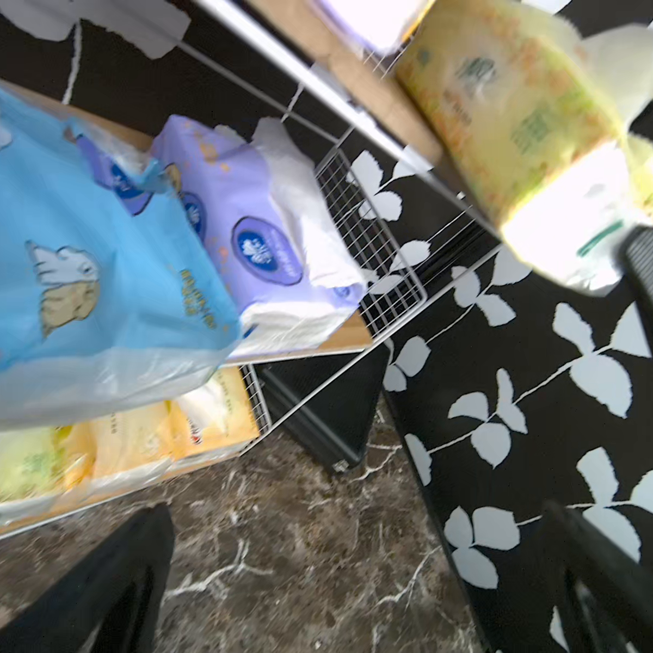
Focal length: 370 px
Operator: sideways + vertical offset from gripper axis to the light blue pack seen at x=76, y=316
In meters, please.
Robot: left 0.110 m, up 0.025 m
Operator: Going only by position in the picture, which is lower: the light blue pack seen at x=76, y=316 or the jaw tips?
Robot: the jaw tips
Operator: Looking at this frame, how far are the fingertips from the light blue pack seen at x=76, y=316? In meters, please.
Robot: roughly 0.129 m
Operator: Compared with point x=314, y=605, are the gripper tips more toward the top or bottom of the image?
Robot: top
